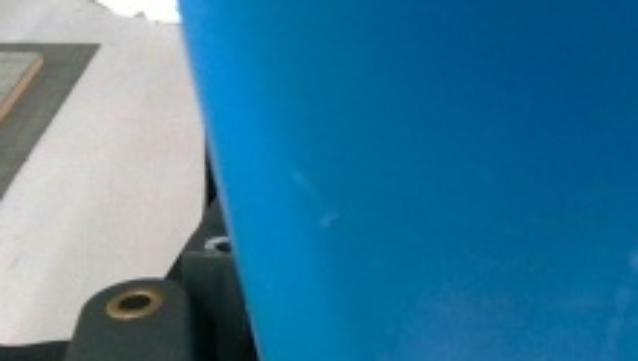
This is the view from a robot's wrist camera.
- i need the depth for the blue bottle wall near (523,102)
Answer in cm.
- Its depth is about 3.9 centimeters.
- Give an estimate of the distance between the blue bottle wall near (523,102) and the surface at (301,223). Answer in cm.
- 2.0 centimeters or so.
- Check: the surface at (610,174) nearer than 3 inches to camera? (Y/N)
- Y
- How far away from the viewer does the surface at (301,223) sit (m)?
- About 0.050 meters from the camera.
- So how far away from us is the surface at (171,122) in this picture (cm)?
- Looks like 140.6 centimeters.
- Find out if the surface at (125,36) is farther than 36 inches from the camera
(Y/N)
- Y
